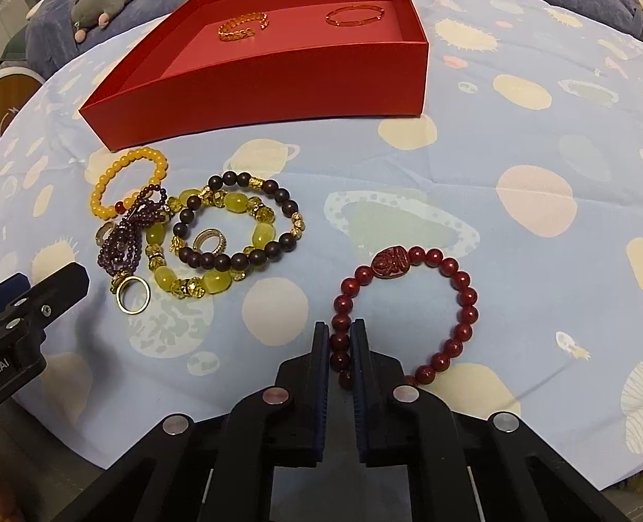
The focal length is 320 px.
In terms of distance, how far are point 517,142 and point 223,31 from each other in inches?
12.56

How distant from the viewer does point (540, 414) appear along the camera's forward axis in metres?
0.096

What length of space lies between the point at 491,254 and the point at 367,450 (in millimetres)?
103

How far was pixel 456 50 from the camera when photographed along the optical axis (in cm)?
20.8

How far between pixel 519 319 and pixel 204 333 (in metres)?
0.136

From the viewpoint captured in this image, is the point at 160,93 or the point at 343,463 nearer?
the point at 343,463

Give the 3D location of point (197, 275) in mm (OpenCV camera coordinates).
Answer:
(-60, 7, 149)

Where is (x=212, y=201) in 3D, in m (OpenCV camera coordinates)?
(-0.059, -0.032, 0.166)

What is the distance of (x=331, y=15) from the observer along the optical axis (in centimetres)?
26.6

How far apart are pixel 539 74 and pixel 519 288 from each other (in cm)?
20.1

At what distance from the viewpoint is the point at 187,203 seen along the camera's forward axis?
0.159 meters

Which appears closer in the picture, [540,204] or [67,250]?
[540,204]

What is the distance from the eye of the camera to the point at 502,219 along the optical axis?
0.137 m

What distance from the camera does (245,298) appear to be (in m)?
0.140

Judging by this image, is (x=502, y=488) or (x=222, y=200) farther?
(x=222, y=200)

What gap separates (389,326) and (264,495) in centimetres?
8.6

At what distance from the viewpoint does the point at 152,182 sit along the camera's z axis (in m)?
0.180

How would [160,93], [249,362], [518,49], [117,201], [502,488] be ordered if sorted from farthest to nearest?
[518,49]
[117,201]
[160,93]
[249,362]
[502,488]

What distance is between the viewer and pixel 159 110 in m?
0.177

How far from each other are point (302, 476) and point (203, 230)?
0.414 ft

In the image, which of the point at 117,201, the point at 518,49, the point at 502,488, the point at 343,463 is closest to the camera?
the point at 502,488

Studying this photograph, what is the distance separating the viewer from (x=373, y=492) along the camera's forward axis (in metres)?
0.097

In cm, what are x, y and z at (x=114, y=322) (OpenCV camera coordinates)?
(-11.1, 3.3, 14.5)
